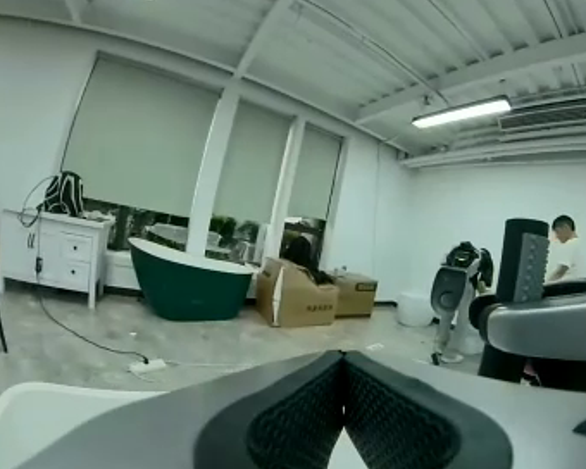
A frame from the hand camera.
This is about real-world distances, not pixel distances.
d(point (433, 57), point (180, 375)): 324 cm.
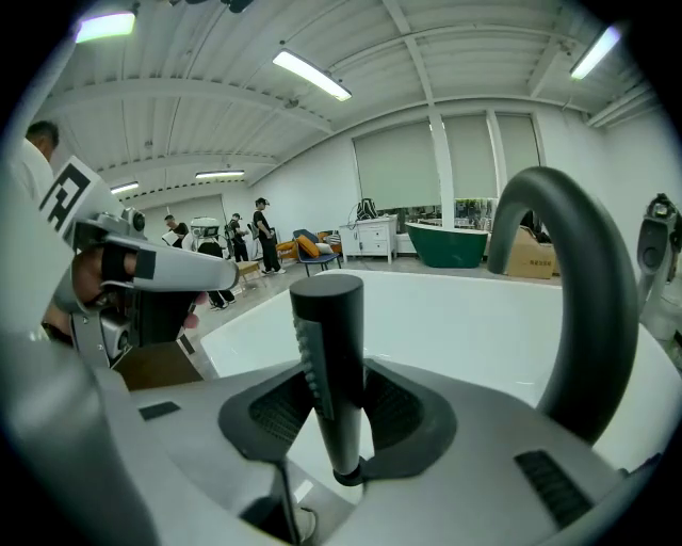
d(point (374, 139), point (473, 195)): 206 cm.
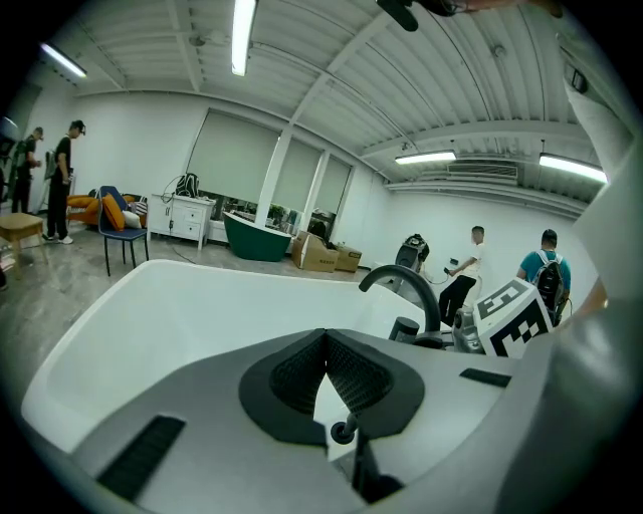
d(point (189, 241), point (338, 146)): 343 cm.
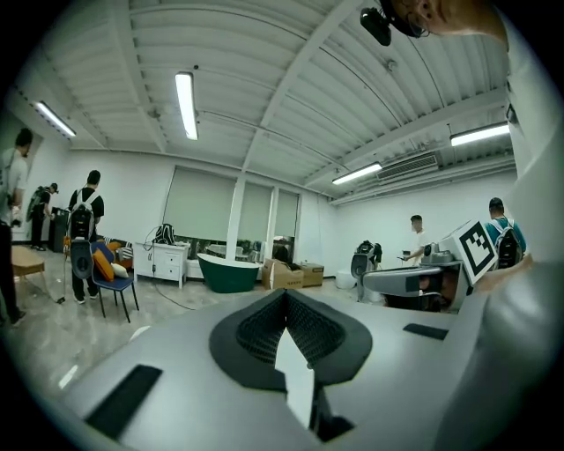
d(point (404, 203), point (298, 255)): 301 cm.
